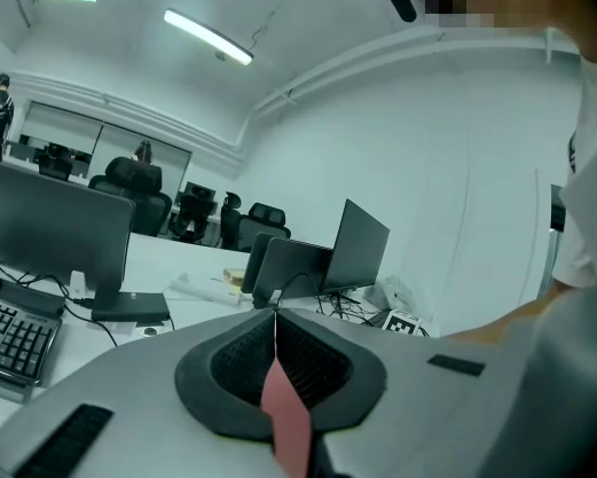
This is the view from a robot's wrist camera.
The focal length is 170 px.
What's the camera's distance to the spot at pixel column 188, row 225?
221.3 centimetres
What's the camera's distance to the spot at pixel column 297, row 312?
10.4 centimetres
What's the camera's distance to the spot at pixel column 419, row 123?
116.7 centimetres
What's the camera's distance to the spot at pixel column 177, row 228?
212.5 centimetres
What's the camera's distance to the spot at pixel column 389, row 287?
101.4 centimetres
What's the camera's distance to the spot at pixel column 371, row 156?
146.5 centimetres
